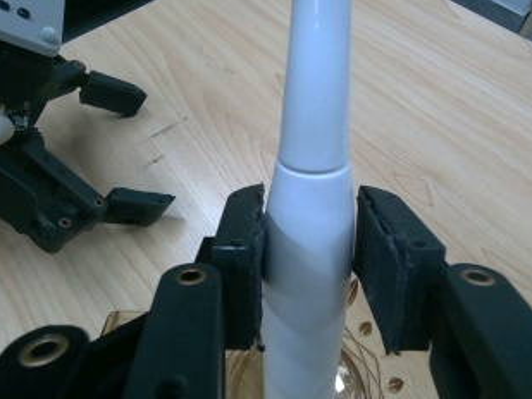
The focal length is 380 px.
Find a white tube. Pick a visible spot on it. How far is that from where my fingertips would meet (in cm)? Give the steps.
Where the fingertips would meet: pixel (307, 214), depth ≈ 11.2 cm
White tube: pixel (310, 208), depth ≈ 8.4 cm
Forward = object depth − fingertip depth = 8.4 − 11.2 = -2.8 cm
Right of the fingertips ≈ -0.2 cm
Down from the fingertips ≈ -0.3 cm
Straight-line distance = √(forward² + right² + down²) = √((-2.8)² + (-0.2)² + (-0.3)²) = 2.8 cm
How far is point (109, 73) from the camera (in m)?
0.308
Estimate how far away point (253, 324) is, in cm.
7.8
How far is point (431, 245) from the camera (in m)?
0.073
